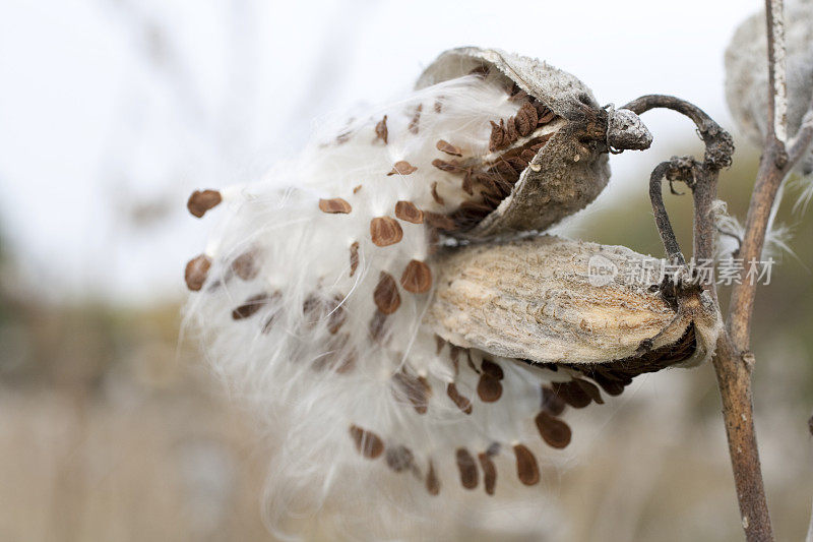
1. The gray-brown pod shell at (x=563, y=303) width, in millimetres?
It's about 27 mm across.
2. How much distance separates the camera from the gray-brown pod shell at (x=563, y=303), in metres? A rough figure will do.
0.22 m, roughly.
